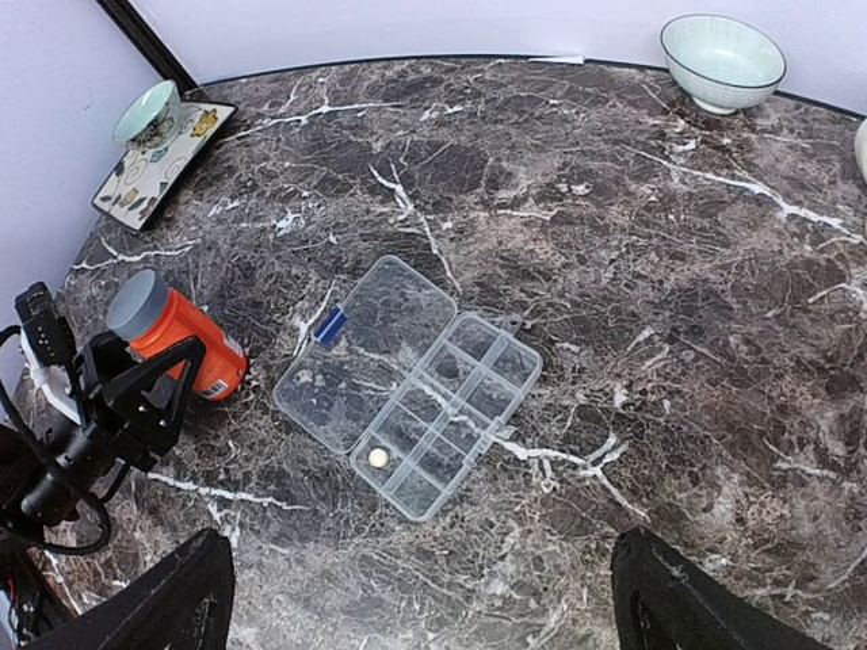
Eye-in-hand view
If you packed items into a bag while scanning the picture left to right, would the small pale round pill seen at [377, 457] go in after the orange bottle seen at [152, 317]?
Answer: yes
If a visual-servo error is the small pale round pill seen at [377, 457]'s pixel position minus the orange bottle seen at [152, 317]'s, does the x part of that error point left or right?
Answer: right
